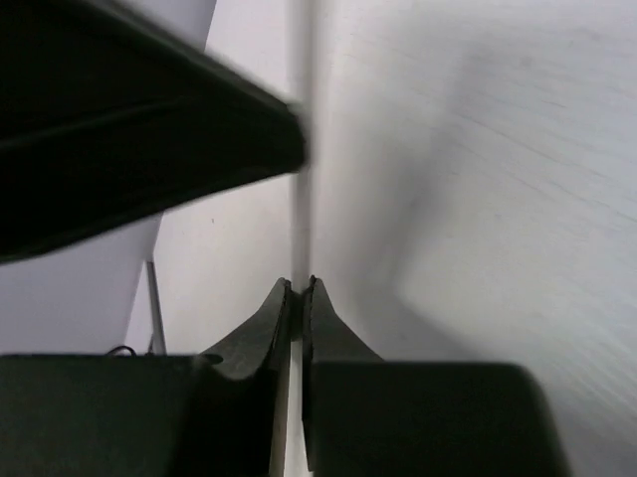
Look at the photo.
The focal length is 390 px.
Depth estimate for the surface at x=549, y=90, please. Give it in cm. Around 12.1 cm.
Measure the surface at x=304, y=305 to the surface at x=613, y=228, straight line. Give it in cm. I'd say 8.6 cm.
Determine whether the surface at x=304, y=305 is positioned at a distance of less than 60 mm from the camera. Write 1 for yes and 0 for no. 0
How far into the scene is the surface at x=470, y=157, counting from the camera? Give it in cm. Around 14.3 cm.
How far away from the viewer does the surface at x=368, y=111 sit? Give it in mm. Close to 199 mm.
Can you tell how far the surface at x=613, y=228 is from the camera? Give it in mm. The depth is 102 mm.
